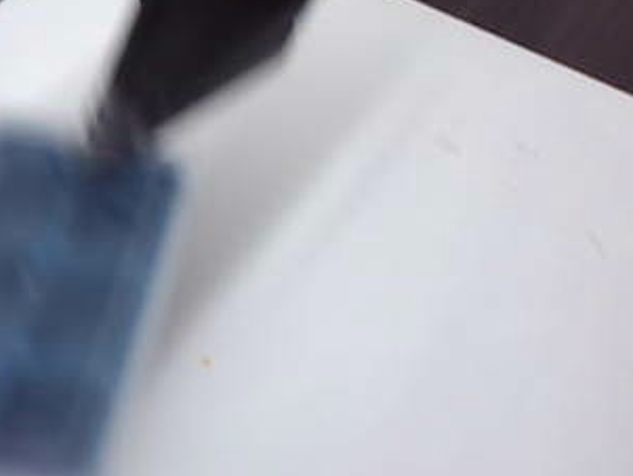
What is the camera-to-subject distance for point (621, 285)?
458mm

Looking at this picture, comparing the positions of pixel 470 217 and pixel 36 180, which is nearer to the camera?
pixel 36 180

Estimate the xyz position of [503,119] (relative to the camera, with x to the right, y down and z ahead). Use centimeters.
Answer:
(9.9, -6.4, 52.0)

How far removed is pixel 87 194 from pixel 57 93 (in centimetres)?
21.2

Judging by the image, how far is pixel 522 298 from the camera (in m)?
0.44

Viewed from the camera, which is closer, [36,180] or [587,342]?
[36,180]

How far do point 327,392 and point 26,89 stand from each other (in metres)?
0.21

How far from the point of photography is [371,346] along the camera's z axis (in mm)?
405

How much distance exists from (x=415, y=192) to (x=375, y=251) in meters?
0.05

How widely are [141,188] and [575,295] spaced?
0.795ft

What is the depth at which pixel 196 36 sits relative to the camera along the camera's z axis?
26.6 cm

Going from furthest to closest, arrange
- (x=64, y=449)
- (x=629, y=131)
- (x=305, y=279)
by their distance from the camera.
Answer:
(x=629, y=131) > (x=305, y=279) > (x=64, y=449)

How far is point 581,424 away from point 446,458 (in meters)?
0.06

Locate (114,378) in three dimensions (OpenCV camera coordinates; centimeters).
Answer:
(-5.0, 3.5, 23.6)

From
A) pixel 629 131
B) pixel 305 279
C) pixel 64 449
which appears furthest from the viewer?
pixel 629 131

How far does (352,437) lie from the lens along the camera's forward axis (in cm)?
37.5

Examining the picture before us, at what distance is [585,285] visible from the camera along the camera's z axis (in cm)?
45.3

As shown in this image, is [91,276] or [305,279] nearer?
[91,276]

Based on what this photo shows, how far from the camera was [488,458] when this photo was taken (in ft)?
1.26

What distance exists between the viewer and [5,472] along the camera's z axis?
216 mm

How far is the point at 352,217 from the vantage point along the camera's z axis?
450 millimetres

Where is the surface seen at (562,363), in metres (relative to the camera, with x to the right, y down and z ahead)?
(0.101, 0.051, 0.421)

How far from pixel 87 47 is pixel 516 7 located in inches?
56.08
